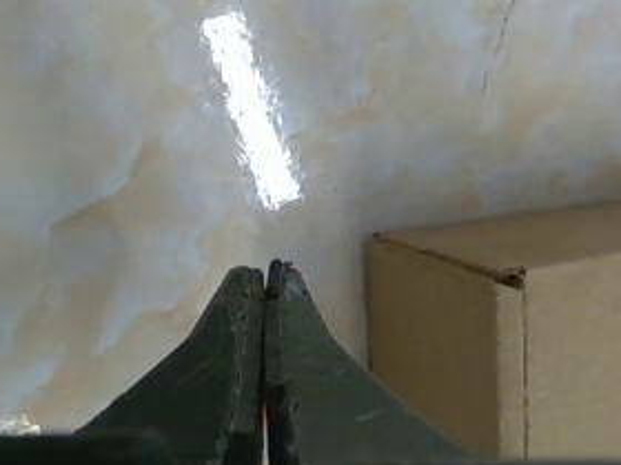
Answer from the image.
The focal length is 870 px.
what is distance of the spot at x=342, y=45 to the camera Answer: The spot at x=342, y=45 sits about 0.194 metres away.
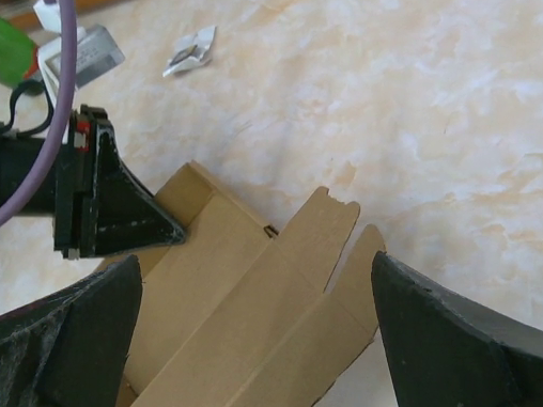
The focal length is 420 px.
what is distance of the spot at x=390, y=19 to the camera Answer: The spot at x=390, y=19 sits about 0.367 metres away.
